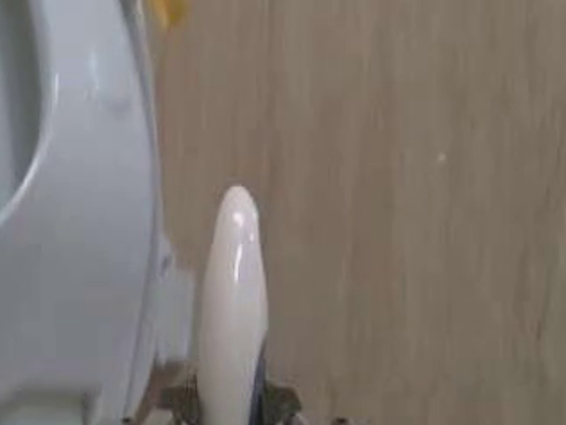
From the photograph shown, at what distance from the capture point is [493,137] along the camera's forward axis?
58.1 centimetres

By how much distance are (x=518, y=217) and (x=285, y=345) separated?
0.846 feet

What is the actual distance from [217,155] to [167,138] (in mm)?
101

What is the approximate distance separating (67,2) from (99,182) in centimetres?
10.0

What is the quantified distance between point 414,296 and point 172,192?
1.201 feet

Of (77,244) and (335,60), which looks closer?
(77,244)

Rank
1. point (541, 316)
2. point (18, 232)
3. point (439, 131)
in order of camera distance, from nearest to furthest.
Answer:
point (18, 232) → point (541, 316) → point (439, 131)

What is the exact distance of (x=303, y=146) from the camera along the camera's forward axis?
0.701 metres

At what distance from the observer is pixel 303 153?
0.699 metres

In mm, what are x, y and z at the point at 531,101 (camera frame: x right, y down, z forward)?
(225, -76, 568)

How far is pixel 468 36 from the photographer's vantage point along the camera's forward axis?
2.015ft

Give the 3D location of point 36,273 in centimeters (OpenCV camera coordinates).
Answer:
(-14.7, 2.7, 32.8)

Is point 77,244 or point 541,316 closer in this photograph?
point 77,244

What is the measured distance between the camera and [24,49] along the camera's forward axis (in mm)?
385

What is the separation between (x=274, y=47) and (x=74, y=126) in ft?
1.430

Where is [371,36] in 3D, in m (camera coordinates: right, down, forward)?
(0.097, -0.149, 0.679)

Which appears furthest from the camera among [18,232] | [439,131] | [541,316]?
[439,131]

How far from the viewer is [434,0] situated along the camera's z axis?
0.644 m

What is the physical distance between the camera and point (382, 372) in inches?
23.41

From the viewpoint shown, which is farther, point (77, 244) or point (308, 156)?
point (308, 156)

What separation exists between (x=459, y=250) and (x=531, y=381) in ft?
0.353

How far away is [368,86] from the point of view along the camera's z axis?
2.195ft

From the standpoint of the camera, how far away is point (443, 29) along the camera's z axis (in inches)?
24.89
